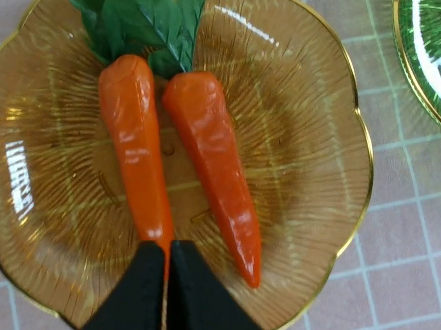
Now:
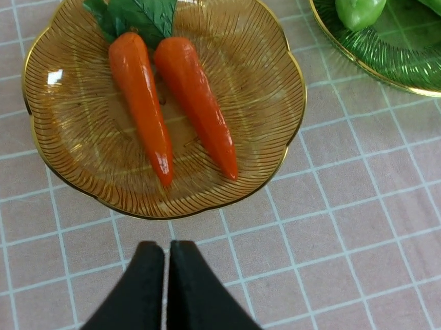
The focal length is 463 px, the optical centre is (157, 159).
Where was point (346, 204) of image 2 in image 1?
[398, 318]
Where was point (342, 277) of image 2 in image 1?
out of view
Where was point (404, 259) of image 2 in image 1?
out of view
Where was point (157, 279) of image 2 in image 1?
on the gripper
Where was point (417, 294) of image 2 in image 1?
out of view
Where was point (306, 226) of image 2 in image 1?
out of view
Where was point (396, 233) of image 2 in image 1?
out of view
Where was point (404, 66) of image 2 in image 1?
out of view
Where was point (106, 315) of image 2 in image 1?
on the gripper
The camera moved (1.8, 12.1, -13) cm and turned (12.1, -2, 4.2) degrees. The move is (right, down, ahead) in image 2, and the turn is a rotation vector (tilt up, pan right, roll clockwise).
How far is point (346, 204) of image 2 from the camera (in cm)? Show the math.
Match in image 1: (398, 318)
Lens distortion: small
Without the rotation = (398, 318) rotated by (-12.1, 2, -4.2) degrees = (461, 421)
Parallax in y = 421 - 204 = 217 px
Pixels from centre = 421 - 159 = 262 px
Depth = (focal length · move down - pixels from centre · move ahead) / parallax = (463 · 12.1 - 262 · (-13)) / 217 = (5602.3 - (-3406)) / 217 = 9008.3 / 217 = 41.5 cm
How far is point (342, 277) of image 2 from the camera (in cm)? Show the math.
Match in image 1: out of view, so can't triangulate
Depth by eye ≈ 39.9 cm
